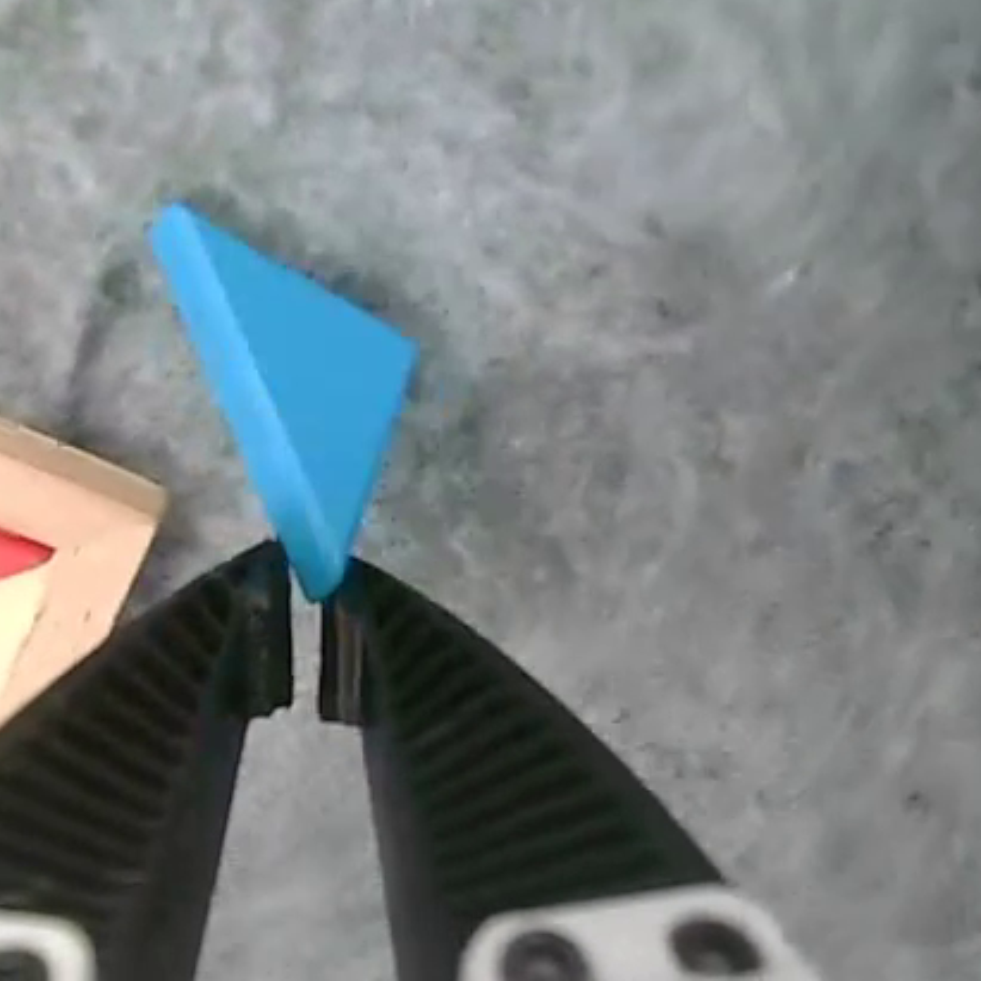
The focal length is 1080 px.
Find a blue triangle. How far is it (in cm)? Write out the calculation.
Pixel: (292, 383)
Endpoints: (222, 412), (400, 337)
Apparent size = √((400 - 222)² + (412 - 337)²) = 193 px
Real size ≈ 2.3 cm
Distance from the camera = focal length · real size / apparent size = 1080 · 2.3 / 193 = 12.9 cm
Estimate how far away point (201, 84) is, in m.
0.127
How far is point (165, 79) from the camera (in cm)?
12.7
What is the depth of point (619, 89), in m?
0.129
